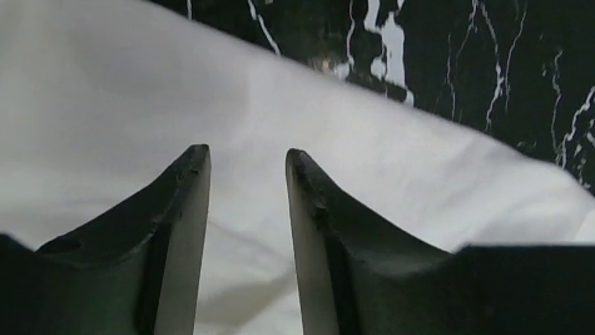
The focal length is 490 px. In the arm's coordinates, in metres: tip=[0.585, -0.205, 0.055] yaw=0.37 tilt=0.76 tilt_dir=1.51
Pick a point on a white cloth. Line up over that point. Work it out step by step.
White cloth: pixel (24, 93)
Where the gripper would land: (219, 135)
Offset right in the picture ≈ -0.063 m
Offset up in the picture ≈ 0.017 m
Picture right, in the arm's axes = (cos(yaw), sin(yaw)) = (cos(0.37), sin(0.37)) = (0.932, 0.362)
Picture up, in the arm's axes = (-sin(yaw), cos(yaw)) = (-0.362, 0.932)
Move = offset right · picture right + offset up · picture up = -0.063 · (0.932, 0.362) + 0.017 · (-0.362, 0.932) = (-0.065, -0.007) m
Target = tip + move = (0.585, -0.205) + (-0.065, -0.007) = (0.520, -0.212) m
Distance to move = √((-0.065)² + (-0.007)²) = 0.065 m
Lined up before the move (within 0.02 m)? 0.065 ≥ 0.02, so no
